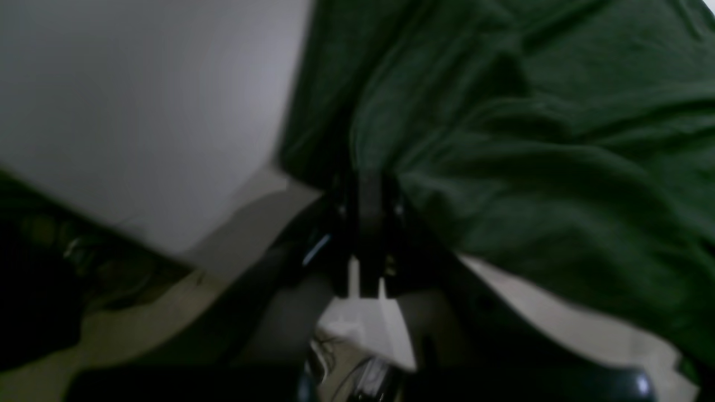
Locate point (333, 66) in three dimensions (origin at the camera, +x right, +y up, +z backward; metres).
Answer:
(-0.015, 0.067, -0.149)

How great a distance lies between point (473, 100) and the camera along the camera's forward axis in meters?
0.157

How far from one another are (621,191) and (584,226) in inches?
1.20

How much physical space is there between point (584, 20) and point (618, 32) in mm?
24

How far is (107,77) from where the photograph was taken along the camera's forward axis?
5.74 inches

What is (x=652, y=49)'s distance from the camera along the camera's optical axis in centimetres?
17.9

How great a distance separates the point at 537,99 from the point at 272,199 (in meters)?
0.149

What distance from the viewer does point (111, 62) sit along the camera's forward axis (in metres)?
0.146

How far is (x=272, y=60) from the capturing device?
157mm

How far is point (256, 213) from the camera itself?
15.2cm

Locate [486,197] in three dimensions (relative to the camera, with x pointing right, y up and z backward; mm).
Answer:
(63, 4, -156)

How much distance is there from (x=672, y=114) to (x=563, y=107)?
0.074 m

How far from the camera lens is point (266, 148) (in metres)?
0.154

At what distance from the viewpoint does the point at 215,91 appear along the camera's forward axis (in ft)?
0.500

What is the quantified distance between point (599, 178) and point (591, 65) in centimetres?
6.8

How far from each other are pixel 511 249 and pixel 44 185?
0.227 meters

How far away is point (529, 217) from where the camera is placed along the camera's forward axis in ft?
0.515

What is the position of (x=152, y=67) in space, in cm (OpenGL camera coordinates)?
(-10.5, 6.8, -14.9)
